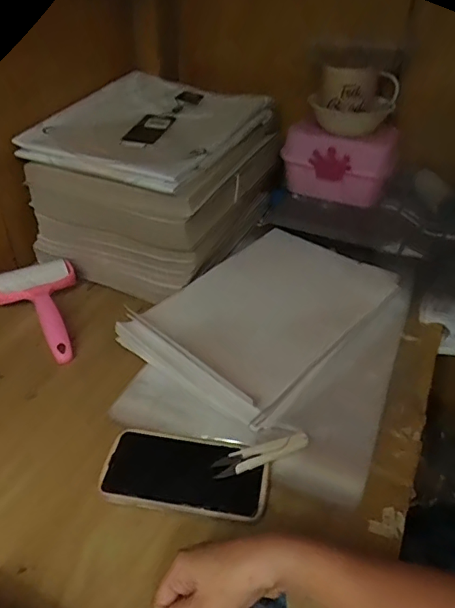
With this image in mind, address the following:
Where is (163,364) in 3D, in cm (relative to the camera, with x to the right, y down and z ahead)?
(-7.4, 7.0, 57.7)

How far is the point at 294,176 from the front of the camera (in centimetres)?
84.3

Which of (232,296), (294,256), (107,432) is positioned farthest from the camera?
(294,256)

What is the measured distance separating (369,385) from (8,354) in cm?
44.8

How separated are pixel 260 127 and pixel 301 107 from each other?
0.081 meters

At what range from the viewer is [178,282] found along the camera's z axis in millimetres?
696

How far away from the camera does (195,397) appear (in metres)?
0.554

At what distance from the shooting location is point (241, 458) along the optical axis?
0.500m

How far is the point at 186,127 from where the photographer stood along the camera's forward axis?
760 millimetres

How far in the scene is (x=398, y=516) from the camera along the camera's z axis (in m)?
0.467

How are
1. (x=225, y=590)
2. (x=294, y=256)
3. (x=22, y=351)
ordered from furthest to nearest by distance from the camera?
(x=294, y=256), (x=22, y=351), (x=225, y=590)

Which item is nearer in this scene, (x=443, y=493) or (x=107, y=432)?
(x=107, y=432)

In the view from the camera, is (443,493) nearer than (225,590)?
No

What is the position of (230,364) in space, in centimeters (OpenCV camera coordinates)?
(0.4, 7.3, 60.0)

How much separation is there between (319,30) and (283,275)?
43.5 centimetres

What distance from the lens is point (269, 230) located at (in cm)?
83.7

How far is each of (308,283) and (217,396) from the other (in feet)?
0.854

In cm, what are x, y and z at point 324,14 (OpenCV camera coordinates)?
(15.6, -46.8, 80.5)

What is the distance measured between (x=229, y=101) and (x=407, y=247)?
391 mm

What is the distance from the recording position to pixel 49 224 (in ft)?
2.413

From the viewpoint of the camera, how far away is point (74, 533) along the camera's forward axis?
1.484 feet

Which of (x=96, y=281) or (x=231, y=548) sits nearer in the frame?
(x=231, y=548)

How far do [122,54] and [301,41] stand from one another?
0.329m
